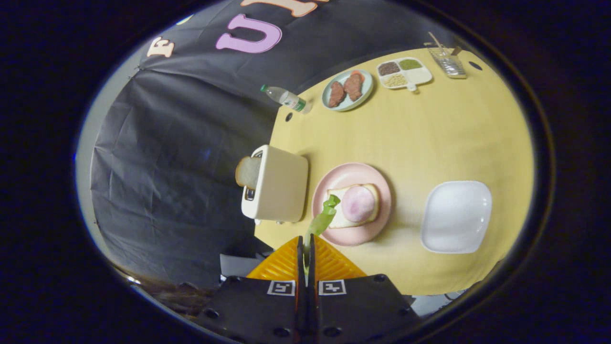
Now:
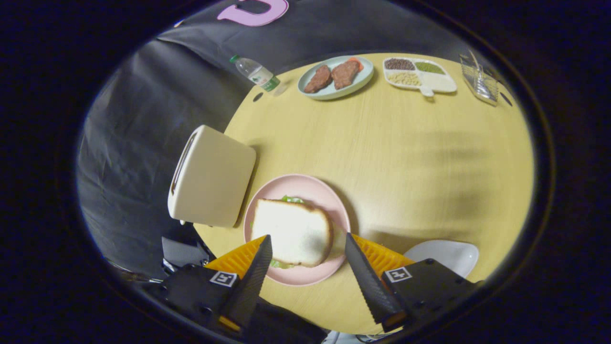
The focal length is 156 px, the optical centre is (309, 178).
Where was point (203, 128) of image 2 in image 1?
[267, 146]
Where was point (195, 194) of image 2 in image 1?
[271, 195]
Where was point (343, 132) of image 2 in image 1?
[367, 131]
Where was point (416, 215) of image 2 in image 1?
[429, 173]
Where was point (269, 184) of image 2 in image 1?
[326, 176]
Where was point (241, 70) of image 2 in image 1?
[273, 97]
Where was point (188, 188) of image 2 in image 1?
[266, 192]
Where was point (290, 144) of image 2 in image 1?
[332, 148]
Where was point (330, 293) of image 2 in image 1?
[389, 248]
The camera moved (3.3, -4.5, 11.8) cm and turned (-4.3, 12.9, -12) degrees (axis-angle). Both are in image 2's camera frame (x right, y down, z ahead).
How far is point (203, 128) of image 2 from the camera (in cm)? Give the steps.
Match in image 1: (267, 146)
Lens distortion: too large to triangulate
Estimated depth ≈ 24.6 cm
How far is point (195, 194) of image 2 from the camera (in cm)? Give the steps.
Match in image 1: (271, 195)
Lens distortion: too large to triangulate
Estimated depth ≈ 25.0 cm
